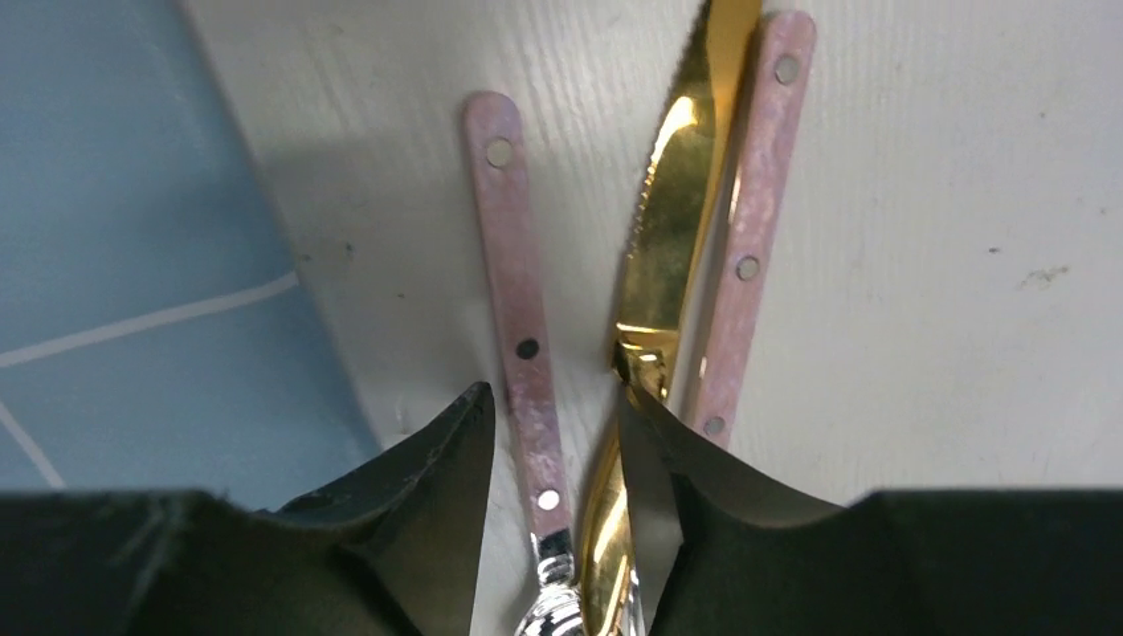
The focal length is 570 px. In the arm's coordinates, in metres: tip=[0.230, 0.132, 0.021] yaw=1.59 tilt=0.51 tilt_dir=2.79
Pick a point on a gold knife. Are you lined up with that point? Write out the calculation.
Gold knife: pixel (683, 184)
Going straight down, the gripper lands at: (554, 382)
Offset right in the picture ≈ 0.032 m
Offset up in the picture ≈ 0.051 m
Picture right, in the arm's axes = (cos(yaw), sin(yaw)) = (cos(1.59), sin(1.59)) = (-0.019, 1.000)
Picture up, in the arm's axes = (-sin(yaw), cos(yaw)) = (-1.000, -0.019)
Move = offset right × picture right + offset up × picture up = 0.032 × (-0.019, 1.000) + 0.051 × (-1.000, -0.019) = (-0.052, 0.031) m
Target = tip + move = (0.230, 0.132) + (-0.052, 0.031) = (0.178, 0.163) m
Length of the move = √((-0.052)² + 0.031²) = 0.061 m
Lined up (within 0.02 m)? 0.061 ≥ 0.02, so no
